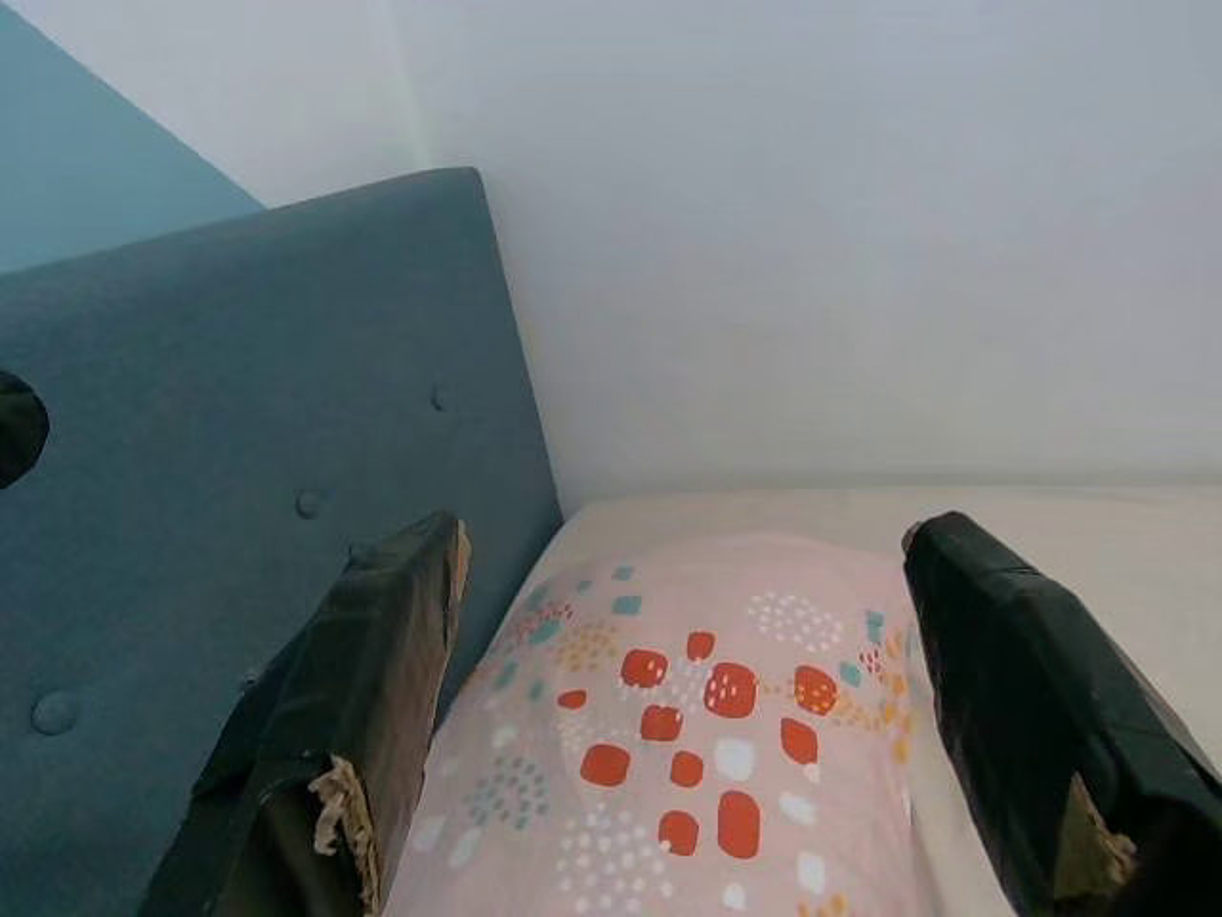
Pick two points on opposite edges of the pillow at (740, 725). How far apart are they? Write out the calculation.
True size ~ 31.9 cm
Endpoints: (443, 725), (909, 725)
Size in the image = 909 - 443 = 466 px
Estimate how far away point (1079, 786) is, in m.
0.066
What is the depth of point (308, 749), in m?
0.064
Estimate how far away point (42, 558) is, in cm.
39.4
